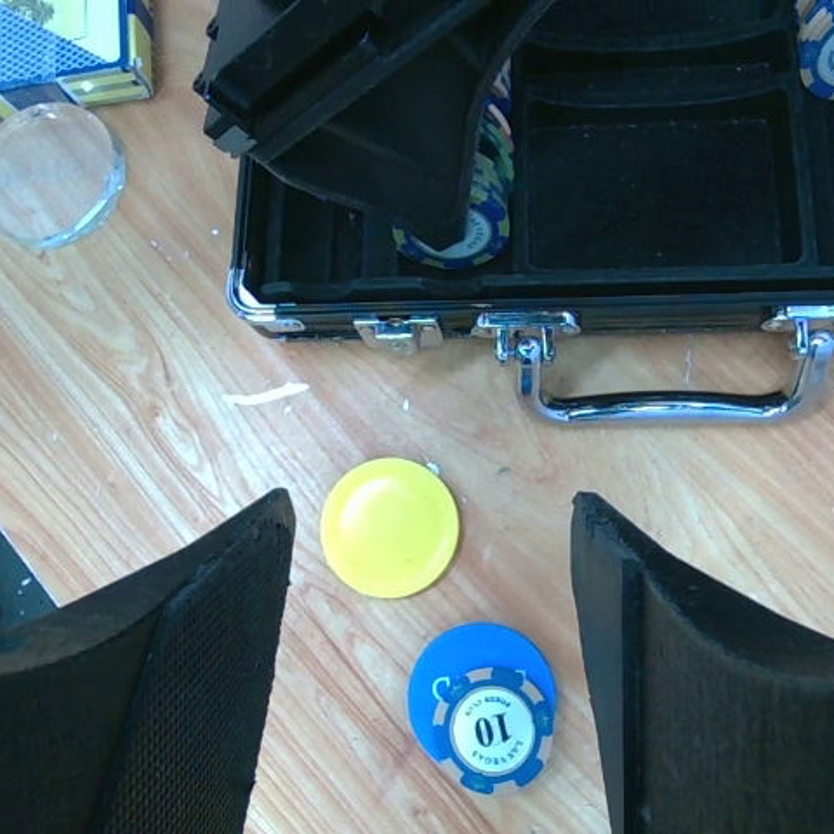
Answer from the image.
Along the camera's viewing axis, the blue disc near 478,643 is 256 millimeters out.
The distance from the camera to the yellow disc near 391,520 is 267 millimeters.
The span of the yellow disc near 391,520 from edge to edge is 49 millimeters.
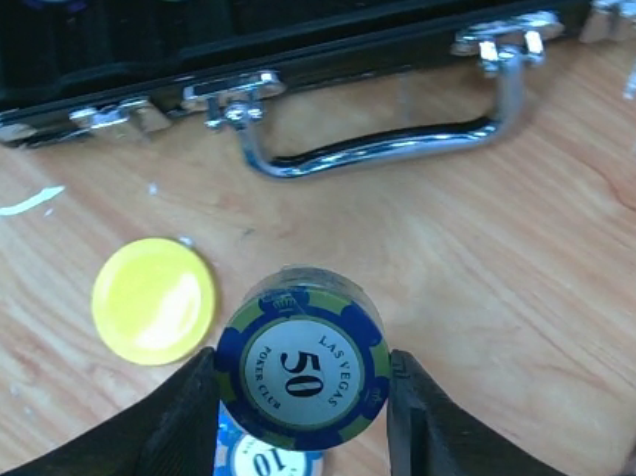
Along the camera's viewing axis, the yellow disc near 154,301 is 247 millimeters out.
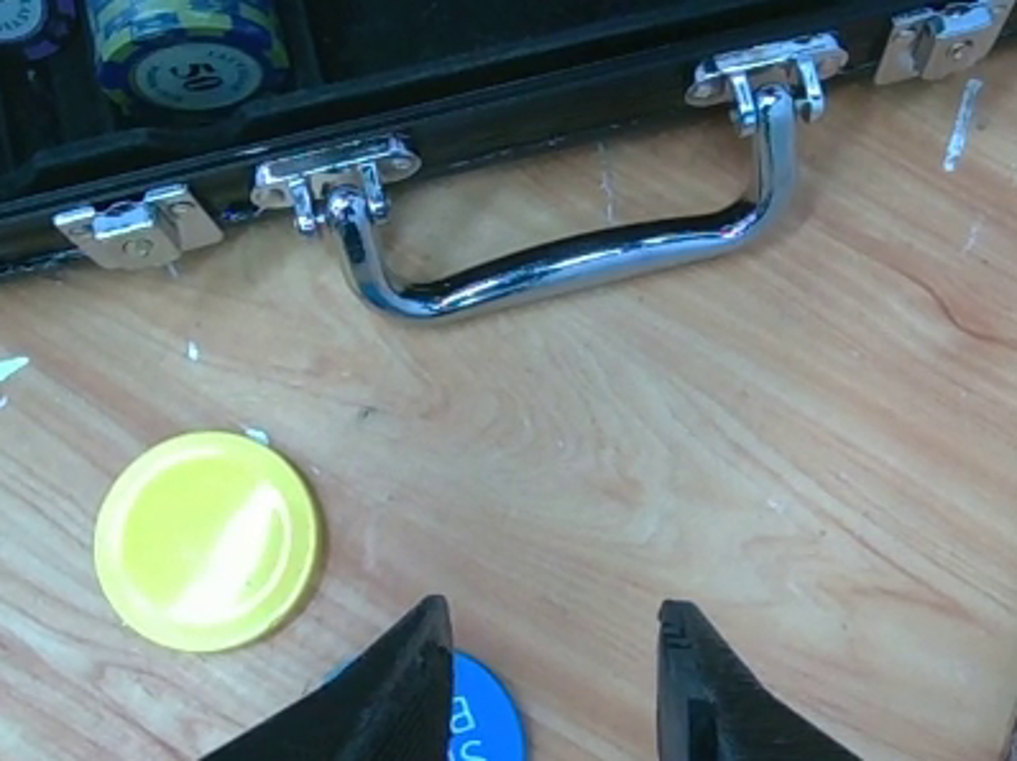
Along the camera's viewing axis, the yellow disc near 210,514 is 247 millimeters out.
